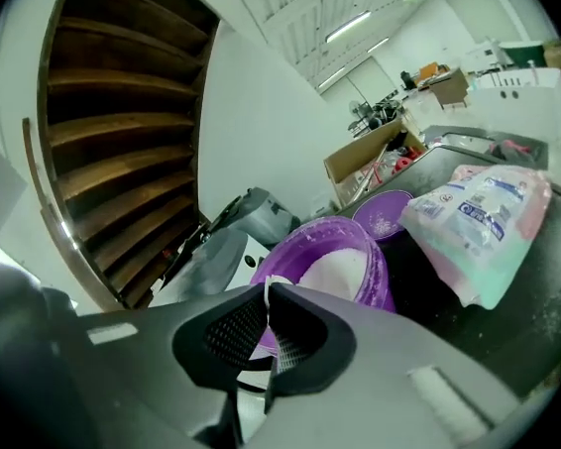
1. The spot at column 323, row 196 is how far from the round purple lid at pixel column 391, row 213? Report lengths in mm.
around 853 mm
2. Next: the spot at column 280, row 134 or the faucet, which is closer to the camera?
can't see any faucet
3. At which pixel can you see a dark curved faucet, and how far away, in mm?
not in this picture
